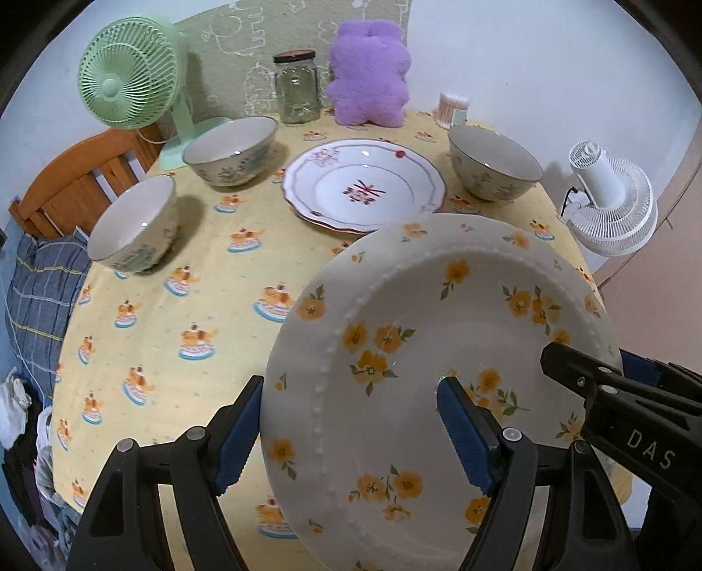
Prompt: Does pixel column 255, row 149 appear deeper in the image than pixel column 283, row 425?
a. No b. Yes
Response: b.

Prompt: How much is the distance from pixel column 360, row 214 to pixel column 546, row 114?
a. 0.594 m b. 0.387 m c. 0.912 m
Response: a.

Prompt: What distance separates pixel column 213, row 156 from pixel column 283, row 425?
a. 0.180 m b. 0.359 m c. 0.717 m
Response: b.

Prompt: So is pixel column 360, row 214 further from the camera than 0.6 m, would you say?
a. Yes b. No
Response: b.

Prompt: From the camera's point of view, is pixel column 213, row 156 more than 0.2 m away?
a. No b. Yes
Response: b.

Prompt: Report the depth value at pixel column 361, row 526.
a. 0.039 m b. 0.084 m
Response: b.

